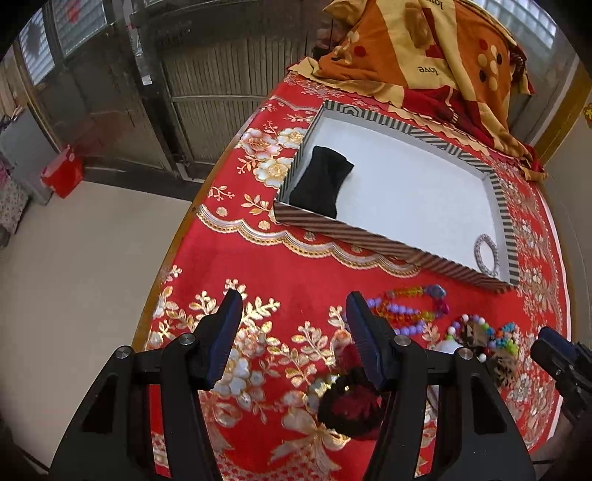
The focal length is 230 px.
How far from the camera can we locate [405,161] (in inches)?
11.89

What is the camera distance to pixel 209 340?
7.9 centimetres

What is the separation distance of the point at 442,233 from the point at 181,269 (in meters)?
0.309

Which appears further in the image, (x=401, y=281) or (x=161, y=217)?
(x=161, y=217)

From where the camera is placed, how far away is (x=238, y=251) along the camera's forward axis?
0.753 feet

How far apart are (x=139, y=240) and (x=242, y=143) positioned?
1.174 meters

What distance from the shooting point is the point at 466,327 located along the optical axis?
19.1 centimetres

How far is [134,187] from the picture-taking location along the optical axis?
4.140 ft

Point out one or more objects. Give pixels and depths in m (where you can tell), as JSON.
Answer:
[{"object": "striped tray", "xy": [370, 242], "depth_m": 0.218}, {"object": "silver bracelet", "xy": [487, 254]}, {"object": "black cloth band", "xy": [320, 181]}, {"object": "dark red scrunchie", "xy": [350, 403], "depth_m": 0.153}]

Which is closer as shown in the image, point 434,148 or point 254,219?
point 254,219

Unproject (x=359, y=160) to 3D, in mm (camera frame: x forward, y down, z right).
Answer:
(295, -114, 92)

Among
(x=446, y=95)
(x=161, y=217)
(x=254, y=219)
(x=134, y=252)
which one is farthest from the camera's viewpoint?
(x=161, y=217)

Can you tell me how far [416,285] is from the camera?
22.0 centimetres

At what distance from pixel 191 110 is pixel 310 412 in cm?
114.4

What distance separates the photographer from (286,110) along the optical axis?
0.347 meters

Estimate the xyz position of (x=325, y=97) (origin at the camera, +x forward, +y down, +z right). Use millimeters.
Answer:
(384, -287, 64)

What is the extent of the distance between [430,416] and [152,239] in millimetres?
1360

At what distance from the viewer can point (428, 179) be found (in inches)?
11.35
